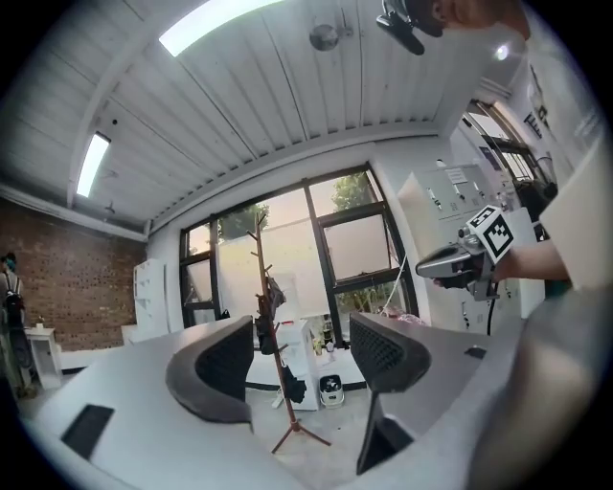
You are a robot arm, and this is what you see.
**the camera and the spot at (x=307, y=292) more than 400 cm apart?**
Nope

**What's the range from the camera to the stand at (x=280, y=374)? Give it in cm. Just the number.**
70.1

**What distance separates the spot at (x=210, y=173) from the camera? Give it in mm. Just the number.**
1811

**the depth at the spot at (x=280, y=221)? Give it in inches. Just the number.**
79.7

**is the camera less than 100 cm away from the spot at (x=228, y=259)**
Nope

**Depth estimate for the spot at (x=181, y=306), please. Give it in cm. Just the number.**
205.8

